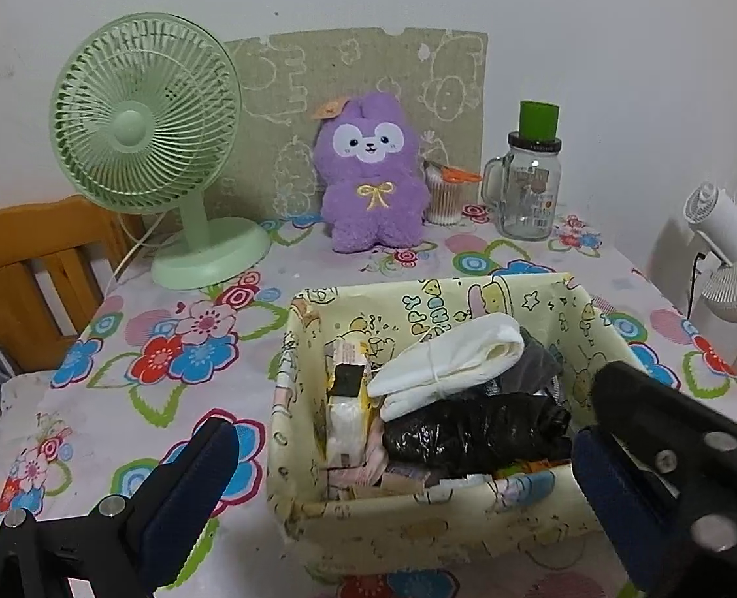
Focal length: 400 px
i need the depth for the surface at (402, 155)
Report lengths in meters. About 0.486 m
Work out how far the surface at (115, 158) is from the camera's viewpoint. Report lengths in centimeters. About 31.9 cm
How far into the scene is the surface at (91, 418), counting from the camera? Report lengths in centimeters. About 28.8 cm
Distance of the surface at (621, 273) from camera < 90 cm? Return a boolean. True
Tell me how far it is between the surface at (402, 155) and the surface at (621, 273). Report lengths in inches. About 12.6 in
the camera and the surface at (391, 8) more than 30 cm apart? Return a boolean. True
